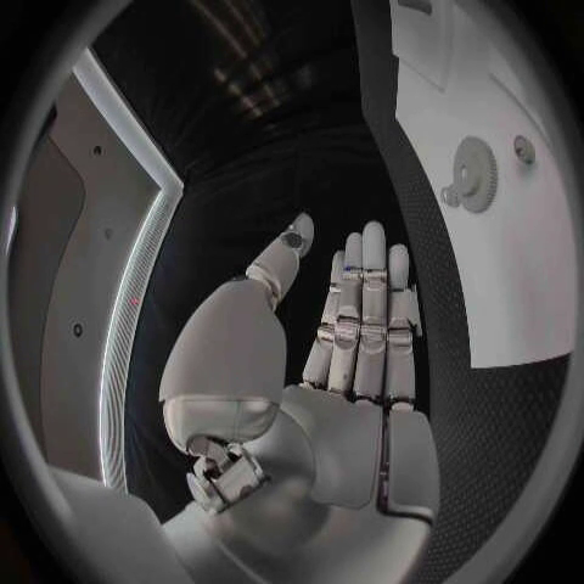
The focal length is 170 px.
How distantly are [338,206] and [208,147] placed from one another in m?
1.27

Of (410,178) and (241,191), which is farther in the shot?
(241,191)

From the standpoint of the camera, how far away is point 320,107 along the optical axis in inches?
34.09

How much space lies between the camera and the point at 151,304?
101.7 cm

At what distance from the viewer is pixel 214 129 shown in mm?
999

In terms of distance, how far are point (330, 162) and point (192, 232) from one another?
37.34 inches

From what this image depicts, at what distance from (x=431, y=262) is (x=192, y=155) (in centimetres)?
178.8

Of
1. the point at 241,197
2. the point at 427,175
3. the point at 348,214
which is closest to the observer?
the point at 427,175

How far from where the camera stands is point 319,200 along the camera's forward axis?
2.334ft

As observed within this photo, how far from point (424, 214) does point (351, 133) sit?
842 mm

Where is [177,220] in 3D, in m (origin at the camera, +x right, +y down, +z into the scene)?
(-1.012, -0.498, 1.173)

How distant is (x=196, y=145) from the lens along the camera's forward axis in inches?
42.82

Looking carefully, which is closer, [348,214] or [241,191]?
[348,214]

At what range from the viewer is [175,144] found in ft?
3.35

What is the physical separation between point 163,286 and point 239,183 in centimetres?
79.6

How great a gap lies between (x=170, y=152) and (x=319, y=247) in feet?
5.23

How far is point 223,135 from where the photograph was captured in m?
1.06

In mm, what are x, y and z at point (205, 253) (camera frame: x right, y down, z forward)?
(-527, -186, 888)

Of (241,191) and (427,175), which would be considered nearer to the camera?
(427,175)

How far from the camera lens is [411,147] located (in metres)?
0.19

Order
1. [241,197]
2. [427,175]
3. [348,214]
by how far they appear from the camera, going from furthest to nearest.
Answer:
[241,197], [348,214], [427,175]

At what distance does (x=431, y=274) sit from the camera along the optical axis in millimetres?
211

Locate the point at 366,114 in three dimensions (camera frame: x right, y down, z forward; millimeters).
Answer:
(214, -426, 362)
